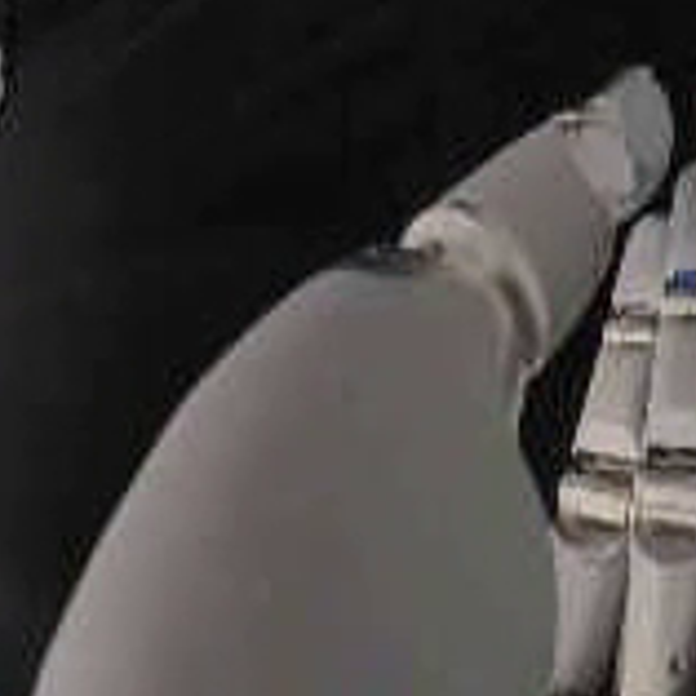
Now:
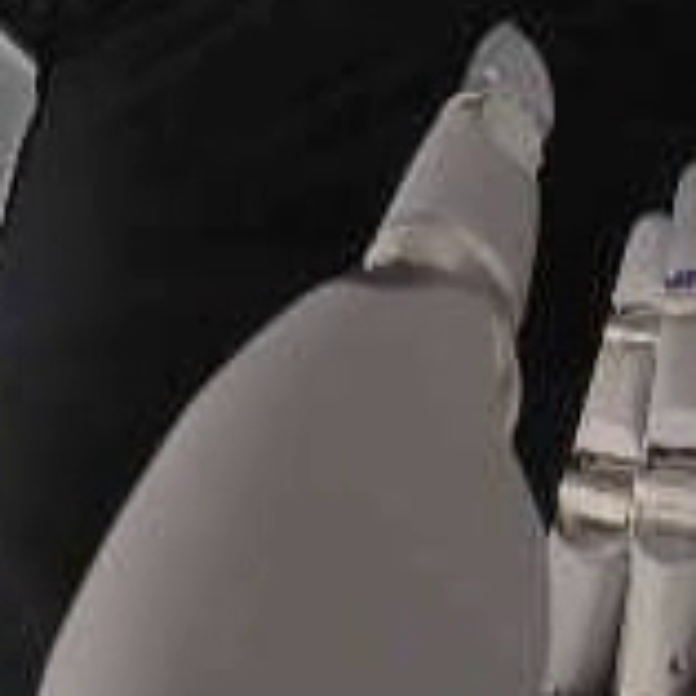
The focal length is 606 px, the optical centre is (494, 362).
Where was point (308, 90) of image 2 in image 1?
[272, 61]
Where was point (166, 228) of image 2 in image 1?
[133, 209]
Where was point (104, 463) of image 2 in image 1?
[78, 452]
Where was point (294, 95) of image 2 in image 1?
[259, 66]
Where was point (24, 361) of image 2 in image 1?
out of view
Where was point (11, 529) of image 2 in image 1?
out of view
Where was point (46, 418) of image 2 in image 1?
[21, 411]
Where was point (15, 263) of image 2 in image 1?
out of view
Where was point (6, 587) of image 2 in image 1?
out of view
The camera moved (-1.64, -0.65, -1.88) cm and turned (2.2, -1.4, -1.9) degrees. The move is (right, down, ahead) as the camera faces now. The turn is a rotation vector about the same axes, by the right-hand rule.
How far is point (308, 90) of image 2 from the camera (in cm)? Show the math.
Match in image 1: (272, 61)
Lens distortion: too large to triangulate
Depth ≈ 95.8 cm
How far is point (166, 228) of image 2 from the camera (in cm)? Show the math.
Match in image 1: (133, 209)
Lens distortion: too large to triangulate
Depth ≈ 102.8 cm
